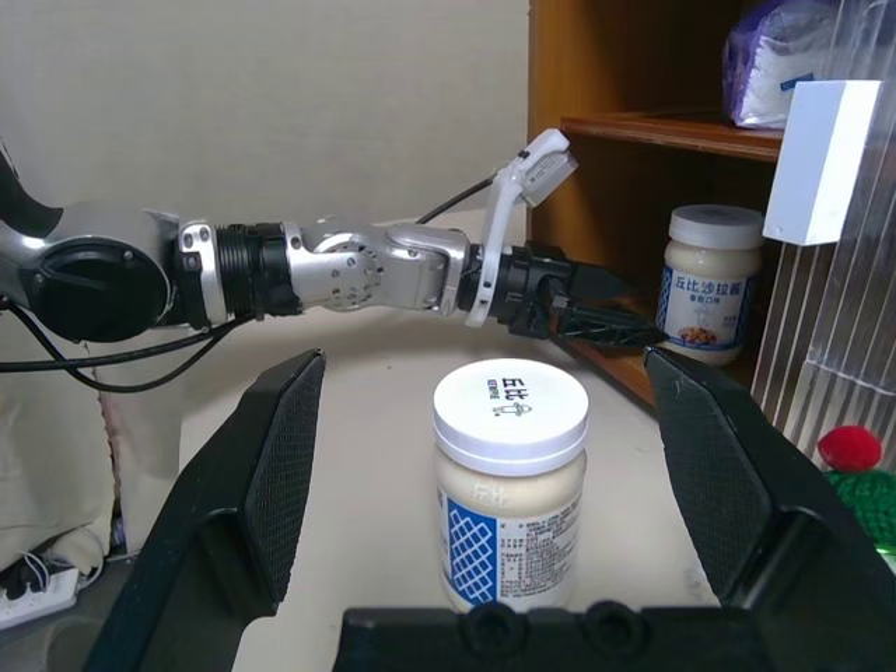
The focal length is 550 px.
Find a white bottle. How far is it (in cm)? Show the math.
Position in the image: (511, 416)
Opposite edges: (438, 485), (581, 485)
Span in the image = 581 − 438 = 143 px
True span ≈ 5.1 cm
Depth = focal length × true span / span in the image = 550 × 5.1 / 143 = 19.6 cm
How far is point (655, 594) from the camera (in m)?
0.237
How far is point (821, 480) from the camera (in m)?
0.069
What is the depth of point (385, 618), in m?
0.061
